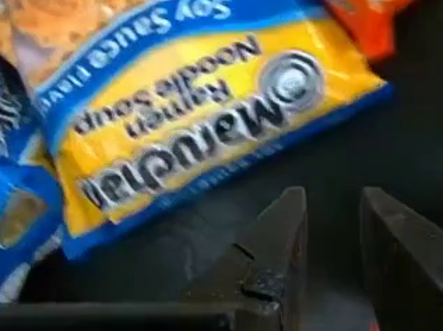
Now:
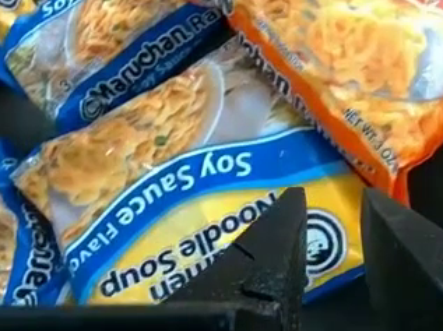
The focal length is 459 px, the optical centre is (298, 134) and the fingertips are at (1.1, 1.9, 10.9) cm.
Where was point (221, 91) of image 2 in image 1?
out of view
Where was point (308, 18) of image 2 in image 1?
out of view
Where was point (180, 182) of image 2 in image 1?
[155, 26]
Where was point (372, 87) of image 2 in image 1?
out of view
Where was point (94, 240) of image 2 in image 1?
[64, 82]
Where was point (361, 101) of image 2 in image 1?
out of view
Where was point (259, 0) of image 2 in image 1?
out of view
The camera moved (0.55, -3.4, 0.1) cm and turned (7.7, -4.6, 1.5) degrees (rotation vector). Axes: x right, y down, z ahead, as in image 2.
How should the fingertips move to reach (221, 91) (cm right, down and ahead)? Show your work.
Same point in image 1: out of view, so can't triangulate
Depth by eye ~ 18.2 cm
Right of the camera = (x - centre x) * depth / focal length = (221 - 298) * 18.2 / 459 = -3.1 cm
Down from the camera = (y - centre y) * depth / focal length = (91 - 134) * 18.2 / 459 = -1.7 cm
From the fingertips = (right, down, depth) - fingertips = (-3.1, -1.7, 18.2) - (1.1, 1.9, 10.9) = (-4.2, -3.6, 7.3) cm
Between the fingers? no
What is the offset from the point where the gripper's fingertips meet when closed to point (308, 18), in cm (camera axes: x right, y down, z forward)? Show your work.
Same point in image 1: out of view, so can't triangulate
Depth by eye ~ 15.9 cm
Right of the camera = (x - centre x) * depth / focal length = (308 - 298) * 15.9 / 459 = 0.3 cm
Down from the camera = (y - centre y) * depth / focal length = (18 - 134) * 15.9 / 459 = -4.0 cm
From the fingertips = (right, down, depth) - fingertips = (0.3, -4.0, 15.9) - (1.1, 1.9, 10.9) = (-0.8, -5.9, 5.0) cm
Between the fingers? no
